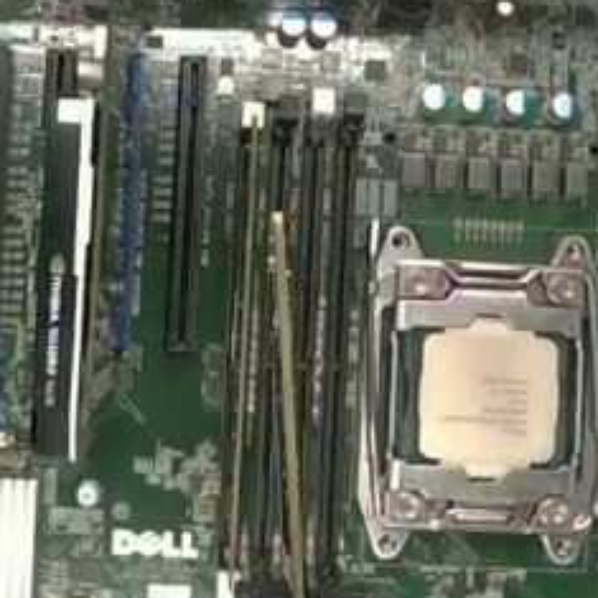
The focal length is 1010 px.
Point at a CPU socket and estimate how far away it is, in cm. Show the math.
Location: (482, 382)
Edge pixels: (482, 532), (486, 264)
Span in the image = √((486 - 482)² + (532 - 264)²) = 268 px
Real span ≈ 8.3 cm
Depth = focal length · real span / span in the image = 1010 · 8.3 / 268 = 31.3 cm
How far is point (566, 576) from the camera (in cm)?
31.5
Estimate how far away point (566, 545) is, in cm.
31.4
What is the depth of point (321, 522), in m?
0.308
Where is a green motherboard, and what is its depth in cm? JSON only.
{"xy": [47, 329], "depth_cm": 24.3}
